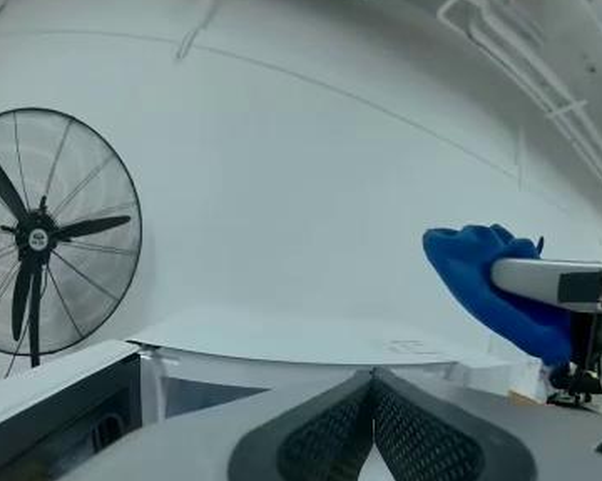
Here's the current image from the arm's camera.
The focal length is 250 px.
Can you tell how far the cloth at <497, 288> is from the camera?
That's 0.15 m.
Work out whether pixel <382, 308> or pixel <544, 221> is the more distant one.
It's pixel <544, 221>.
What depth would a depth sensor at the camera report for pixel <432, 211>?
Roughly 1.38 m.
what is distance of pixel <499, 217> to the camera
1.51 m.
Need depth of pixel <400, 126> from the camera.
Pixel <400, 126> sits about 1.38 m away.
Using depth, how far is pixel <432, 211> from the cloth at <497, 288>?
Around 1.40 m.
